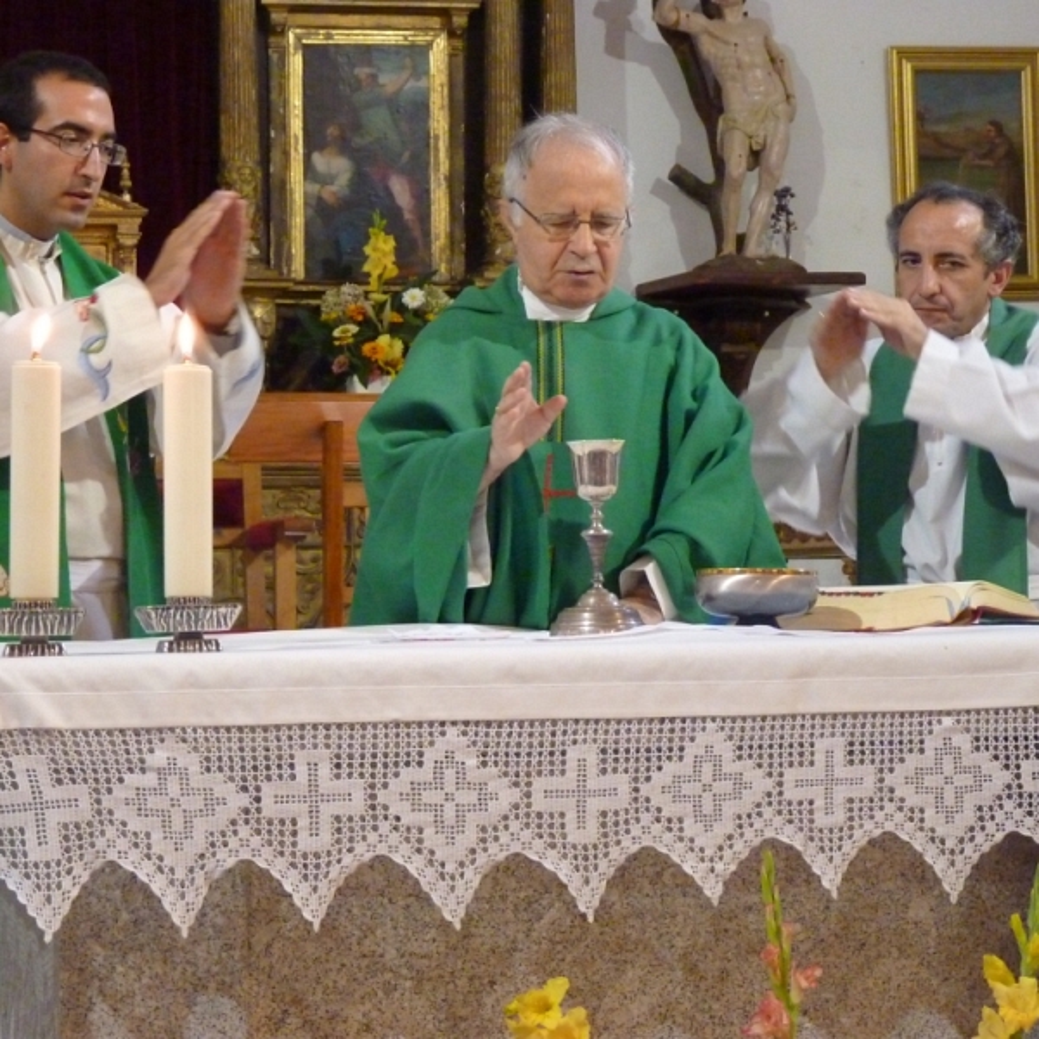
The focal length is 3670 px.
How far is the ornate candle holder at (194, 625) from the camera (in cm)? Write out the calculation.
Endpoints: (134, 611), (241, 611)
True size ≈ 12.0 cm
Size in the image = 241 − 134 = 107 px
Distance from the camera = focal length × true size ÷ size in the image = 3670 × 12.0 ÷ 107 = 411.6 cm
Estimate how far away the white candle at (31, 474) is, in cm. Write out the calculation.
Endpoints: (34, 318), (34, 602)
True size ≈ 31.6 cm
Size in the image = 602 − 318 = 284 px
Distance from the camera = focal length × true size ÷ size in the image = 3670 × 31.6 ÷ 284 = 408.4 cm
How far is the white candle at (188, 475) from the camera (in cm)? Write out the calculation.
Endpoints: (188, 313), (188, 598)
True size ≈ 31.9 cm
Size in the image = 598 − 313 = 285 px
Distance from the camera = focal length × true size ÷ size in the image = 3670 × 31.9 ÷ 285 = 410.8 cm
